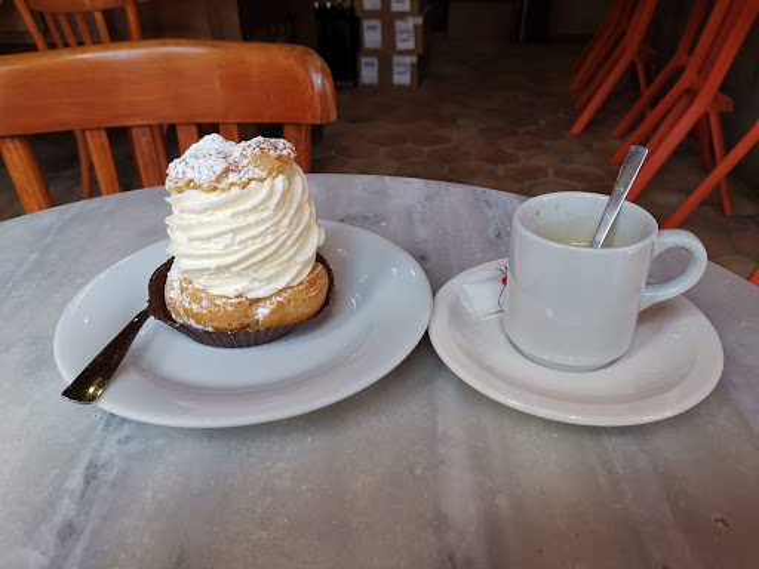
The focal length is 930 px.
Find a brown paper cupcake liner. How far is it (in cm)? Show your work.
Position in the image: (221, 337)
Opposite edges: (148, 311), (315, 317)
Size in pixels = √((315 − 148)² + (317 − 311)²) = 167 px
Real size ≈ 8.6 cm
Distance = focal length × real size ÷ size in pixels = 930 × 8.6 ÷ 167 = 47.9 cm
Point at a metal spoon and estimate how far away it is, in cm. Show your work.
Position in the image: (618, 193)
Opposite edges: (593, 248), (641, 147)
Size in pixels = √((641 − 593)² + (248 − 147)²) = 112 px
Real size ≈ 5.3 cm
Distance = focal length × real size ÷ size in pixels = 930 × 5.3 ÷ 112 = 44.0 cm
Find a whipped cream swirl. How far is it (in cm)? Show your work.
Position in the image: (246, 236)
Opposite edges: (168, 249), (317, 224)
Size in pixels = √((317 − 168)² + (249 − 224)²) = 151 px
Real size ≈ 7.9 cm
Distance = focal length × real size ÷ size in pixels = 930 × 7.9 ÷ 151 = 48.7 cm
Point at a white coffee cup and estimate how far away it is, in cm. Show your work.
Position in the image: (586, 279)
Opposite edges: (506, 331), (682, 230)
Size in pixels = √((682 − 506)² + (331 − 230)²) = 203 px
Real size ≈ 9.5 cm
Distance = focal length × real size ÷ size in pixels = 930 × 9.5 ÷ 203 = 43.5 cm
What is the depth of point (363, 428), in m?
0.427
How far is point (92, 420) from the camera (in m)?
0.433
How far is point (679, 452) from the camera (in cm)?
41.0
